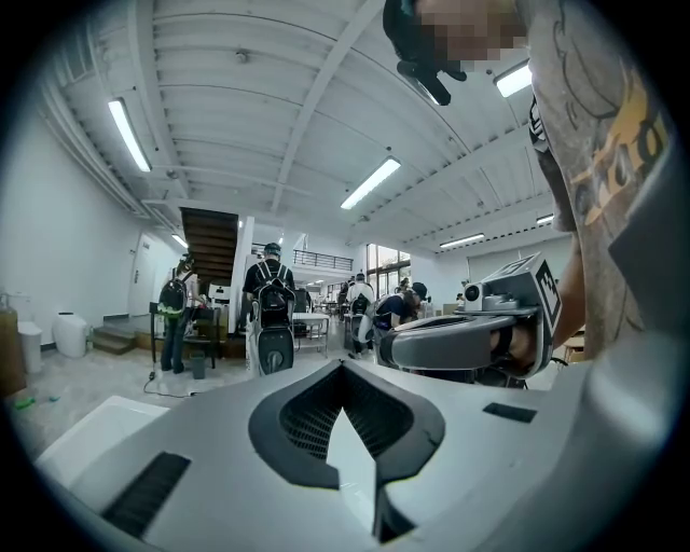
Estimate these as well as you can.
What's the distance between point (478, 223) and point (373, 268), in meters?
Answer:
Approximately 3.690 meters.
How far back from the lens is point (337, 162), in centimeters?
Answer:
Approximately 193.5 centimeters.
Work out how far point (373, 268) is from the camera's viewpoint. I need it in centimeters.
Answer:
Approximately 600.3 centimeters.
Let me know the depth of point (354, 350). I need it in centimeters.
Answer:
Approximately 314.3 centimeters.
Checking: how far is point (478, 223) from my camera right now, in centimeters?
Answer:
Approximately 306.0 centimeters.
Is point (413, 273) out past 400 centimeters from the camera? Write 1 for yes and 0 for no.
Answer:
1
